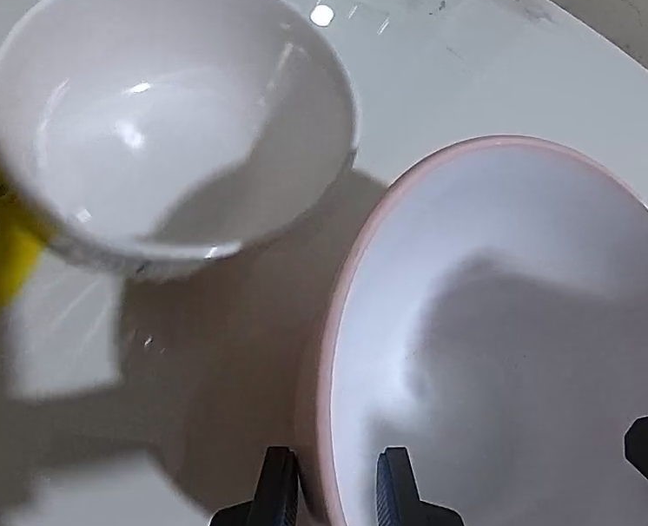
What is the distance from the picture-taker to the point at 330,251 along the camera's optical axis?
0.220m

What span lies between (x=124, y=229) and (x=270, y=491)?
128mm

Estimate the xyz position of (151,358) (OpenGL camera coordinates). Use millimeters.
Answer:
(-60, -32, -177)

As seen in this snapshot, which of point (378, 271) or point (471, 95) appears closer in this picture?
point (378, 271)

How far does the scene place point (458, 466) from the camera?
17.7 centimetres

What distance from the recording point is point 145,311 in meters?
0.182

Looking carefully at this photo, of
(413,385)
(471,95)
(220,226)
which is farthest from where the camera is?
(471,95)

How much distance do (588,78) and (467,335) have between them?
30.8 centimetres

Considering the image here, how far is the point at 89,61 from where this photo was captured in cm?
17.1

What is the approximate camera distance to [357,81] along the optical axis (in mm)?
265

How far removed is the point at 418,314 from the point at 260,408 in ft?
0.214

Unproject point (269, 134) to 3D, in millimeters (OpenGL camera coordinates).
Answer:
(-22, 52, -209)

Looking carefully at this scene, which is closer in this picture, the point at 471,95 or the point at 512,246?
the point at 512,246

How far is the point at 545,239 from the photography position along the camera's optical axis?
6.66 inches

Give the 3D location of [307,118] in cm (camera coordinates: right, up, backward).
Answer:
(-0.6, 5.1, -18.4)

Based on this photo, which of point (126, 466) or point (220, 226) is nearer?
point (126, 466)

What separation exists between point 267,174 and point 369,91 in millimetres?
94

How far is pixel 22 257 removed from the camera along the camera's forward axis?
171 mm

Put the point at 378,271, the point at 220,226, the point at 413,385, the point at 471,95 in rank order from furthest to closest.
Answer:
the point at 471,95 → the point at 220,226 → the point at 413,385 → the point at 378,271

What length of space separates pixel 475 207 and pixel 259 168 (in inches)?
3.62

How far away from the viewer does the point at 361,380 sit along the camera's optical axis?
0.164m

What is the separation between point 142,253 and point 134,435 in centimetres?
7.2

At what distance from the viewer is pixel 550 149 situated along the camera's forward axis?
0.142 m
